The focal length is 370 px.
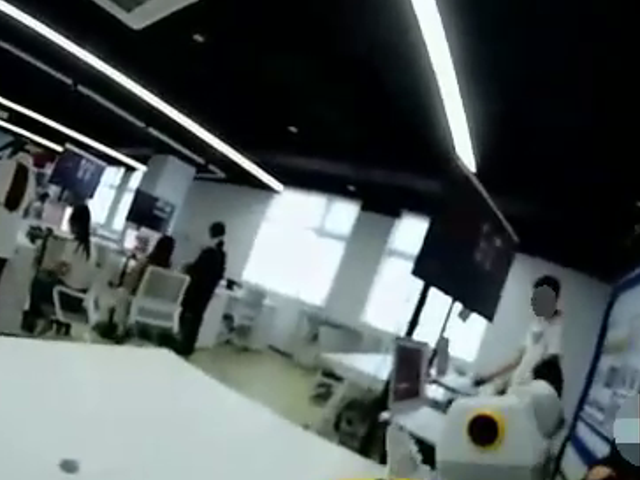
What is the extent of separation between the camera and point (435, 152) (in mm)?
3518

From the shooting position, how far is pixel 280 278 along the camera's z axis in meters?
5.18

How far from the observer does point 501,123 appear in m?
2.56

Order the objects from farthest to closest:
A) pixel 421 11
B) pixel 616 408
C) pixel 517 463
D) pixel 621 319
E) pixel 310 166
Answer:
1. pixel 310 166
2. pixel 621 319
3. pixel 616 408
4. pixel 421 11
5. pixel 517 463

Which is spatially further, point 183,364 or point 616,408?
point 616,408

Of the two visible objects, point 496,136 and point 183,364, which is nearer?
point 183,364

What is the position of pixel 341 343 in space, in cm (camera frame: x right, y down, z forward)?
(24.7, 122.0, 426.4)

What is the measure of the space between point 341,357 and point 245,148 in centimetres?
347.3

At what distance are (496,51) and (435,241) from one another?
5.614ft

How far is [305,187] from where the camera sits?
5.56 metres

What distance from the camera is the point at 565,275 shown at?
361.8 cm

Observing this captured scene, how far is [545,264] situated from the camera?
377.2cm

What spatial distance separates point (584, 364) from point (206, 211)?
591.8 cm

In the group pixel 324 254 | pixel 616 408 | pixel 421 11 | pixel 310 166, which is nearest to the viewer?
pixel 421 11

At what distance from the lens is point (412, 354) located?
1.08 meters

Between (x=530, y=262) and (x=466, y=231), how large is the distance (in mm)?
3500

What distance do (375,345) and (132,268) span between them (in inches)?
113.51

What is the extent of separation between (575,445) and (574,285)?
6.205 feet

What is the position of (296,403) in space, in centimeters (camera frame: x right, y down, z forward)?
(-24.2, 140.8, 302.6)

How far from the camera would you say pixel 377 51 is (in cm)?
245.0

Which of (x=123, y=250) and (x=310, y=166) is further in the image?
(x=310, y=166)

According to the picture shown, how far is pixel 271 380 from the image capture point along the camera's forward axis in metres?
3.48

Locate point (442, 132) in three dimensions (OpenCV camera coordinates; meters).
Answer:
(1.065, -1.006, 3.165)
